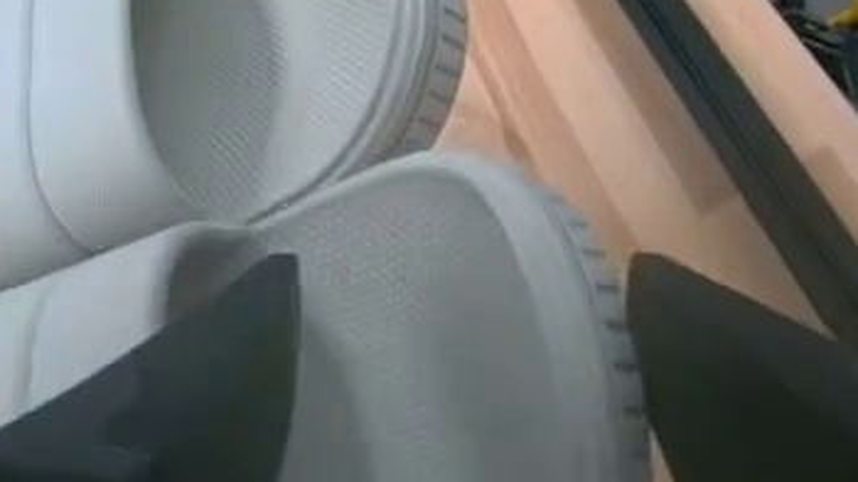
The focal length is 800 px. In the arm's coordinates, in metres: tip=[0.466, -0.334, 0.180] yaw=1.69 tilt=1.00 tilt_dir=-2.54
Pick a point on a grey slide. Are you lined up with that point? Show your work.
Grey slide: at (431, 360)
Going straight down, the gripper lands at: (483, 284)
Gap right in the picture: about -0.009 m
Gap up in the picture: about -0.009 m
Picture right, in the arm's axes = (cos(yaw), sin(yaw)) = (cos(1.69), sin(1.69)) = (-0.119, 0.993)
Picture up, in the arm's axes = (-sin(yaw), cos(yaw)) = (-0.993, -0.119)
Move = gap right * picture right + gap up * picture up = -0.009 * (-0.119, 0.993) + (-0.009) * (-0.993, -0.119) = (0.010, -0.008) m
New position = tip + move = (0.466, -0.334) + (0.010, -0.008) = (0.476, -0.342) m
Length of the move = sqrt(0.010^2 + (-0.008)^2) = 0.013 m
Lined up (within 0.02 m)? 0.013 < 0.02, so yes
